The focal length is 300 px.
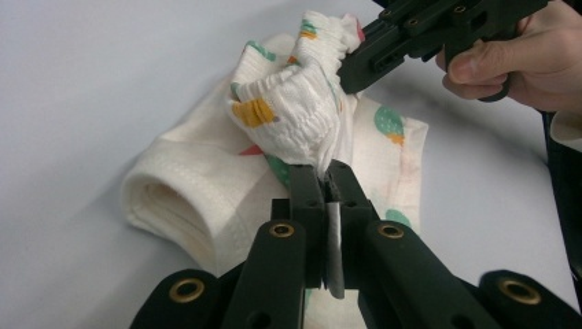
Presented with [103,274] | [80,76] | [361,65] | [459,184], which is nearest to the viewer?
[103,274]

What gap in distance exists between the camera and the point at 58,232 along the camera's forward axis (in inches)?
3.96

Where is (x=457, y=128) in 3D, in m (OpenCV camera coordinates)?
(0.142, -0.031, 0.252)

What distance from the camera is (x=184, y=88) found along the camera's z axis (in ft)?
0.524

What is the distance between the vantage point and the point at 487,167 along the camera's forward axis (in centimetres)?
23.3

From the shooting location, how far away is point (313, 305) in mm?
115

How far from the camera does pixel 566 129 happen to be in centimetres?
25.3

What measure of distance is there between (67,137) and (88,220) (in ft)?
0.126

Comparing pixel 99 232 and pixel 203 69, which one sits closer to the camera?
pixel 99 232

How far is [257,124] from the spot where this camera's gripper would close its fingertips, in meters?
0.034

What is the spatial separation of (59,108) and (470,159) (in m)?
0.260

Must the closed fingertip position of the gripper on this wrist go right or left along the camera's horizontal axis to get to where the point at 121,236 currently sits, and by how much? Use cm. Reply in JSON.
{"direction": "left", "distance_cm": 7.1}

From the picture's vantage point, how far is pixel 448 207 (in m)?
0.187

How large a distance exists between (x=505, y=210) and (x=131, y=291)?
0.235m

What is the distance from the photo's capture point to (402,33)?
16.5 cm

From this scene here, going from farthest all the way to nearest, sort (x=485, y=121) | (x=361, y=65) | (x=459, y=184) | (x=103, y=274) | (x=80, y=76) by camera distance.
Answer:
(x=485, y=121) → (x=459, y=184) → (x=361, y=65) → (x=80, y=76) → (x=103, y=274)

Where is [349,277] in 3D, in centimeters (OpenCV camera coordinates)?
(1.4, 2.6, 7.0)

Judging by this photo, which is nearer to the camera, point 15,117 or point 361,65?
point 15,117

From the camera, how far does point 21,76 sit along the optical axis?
128 mm

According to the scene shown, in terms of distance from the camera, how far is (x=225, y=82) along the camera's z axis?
0.556ft

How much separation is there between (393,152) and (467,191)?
62mm

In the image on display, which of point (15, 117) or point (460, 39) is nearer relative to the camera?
point (15, 117)

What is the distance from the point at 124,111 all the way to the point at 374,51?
130mm

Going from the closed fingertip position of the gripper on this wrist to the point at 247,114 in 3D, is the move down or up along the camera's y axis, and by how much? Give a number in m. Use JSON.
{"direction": "up", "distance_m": 0.023}

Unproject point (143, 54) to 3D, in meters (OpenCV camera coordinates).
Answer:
(-0.081, -0.061, 0.163)

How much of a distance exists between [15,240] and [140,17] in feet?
0.469

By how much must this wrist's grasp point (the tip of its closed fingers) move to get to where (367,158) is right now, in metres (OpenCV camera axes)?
(0.037, -0.011, 0.070)
